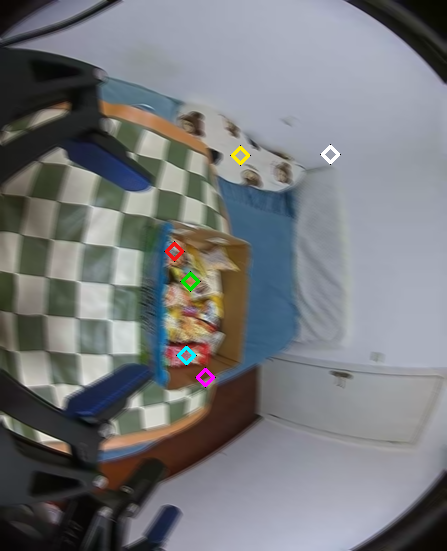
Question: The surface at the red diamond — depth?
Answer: around 461 mm

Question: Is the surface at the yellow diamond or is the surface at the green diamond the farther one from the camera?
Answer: the surface at the yellow diamond

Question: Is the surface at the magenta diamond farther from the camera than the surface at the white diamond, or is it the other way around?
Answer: the surface at the white diamond

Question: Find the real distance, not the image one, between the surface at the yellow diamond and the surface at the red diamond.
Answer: around 1017 mm

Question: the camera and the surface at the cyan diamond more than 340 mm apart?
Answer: yes

